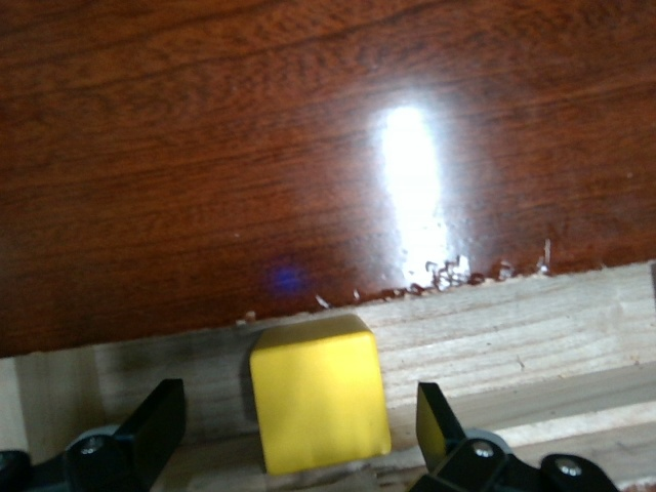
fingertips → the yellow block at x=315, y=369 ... 2.0 cm
